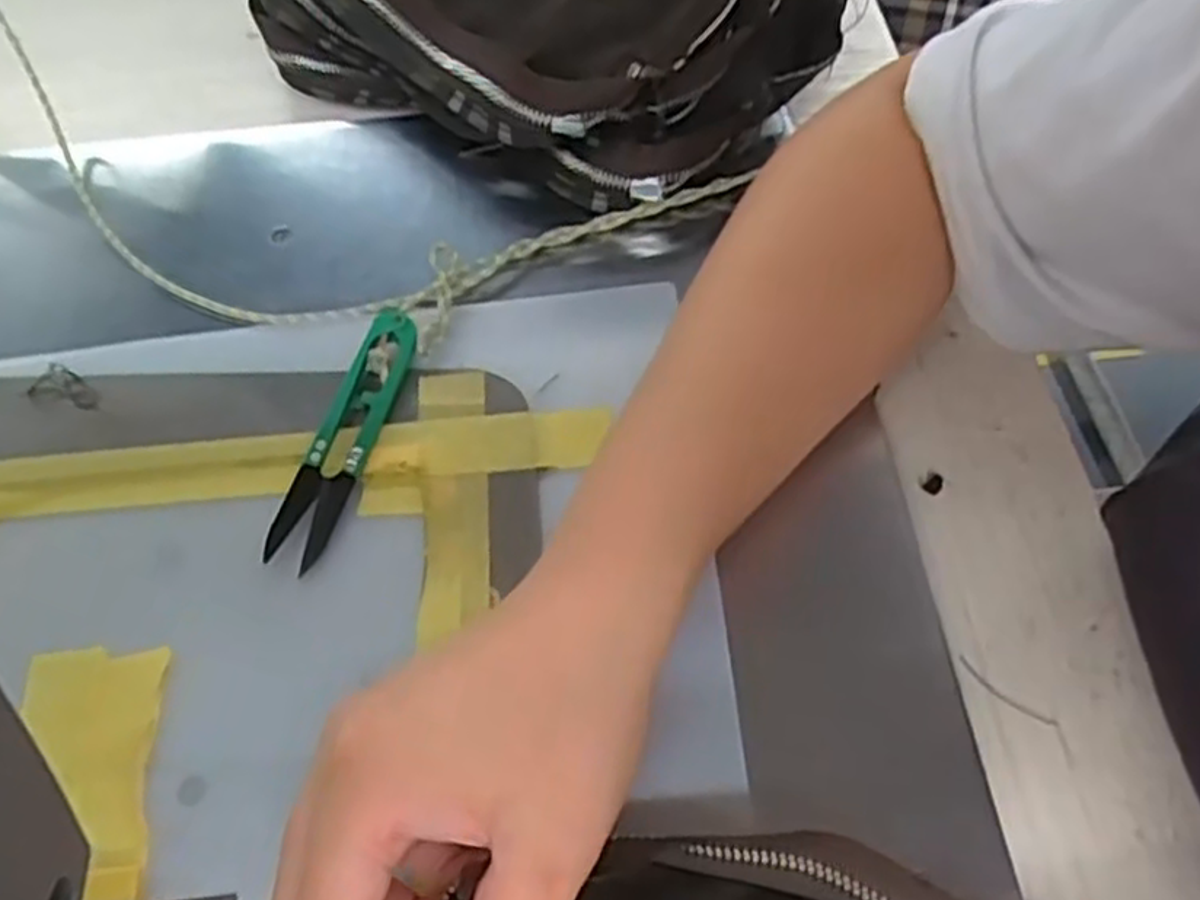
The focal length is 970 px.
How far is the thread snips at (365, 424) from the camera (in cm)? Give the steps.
Edge pixels: (388, 308), (265, 564)
Actual size: about 10.2 cm
Apparent size = sqrt((388 - 265)^2 + (564 - 308)^2) = 284 px
Depth = focal length * actual size / apparent size = 970 * 10.2 / 284 = 34.8 cm
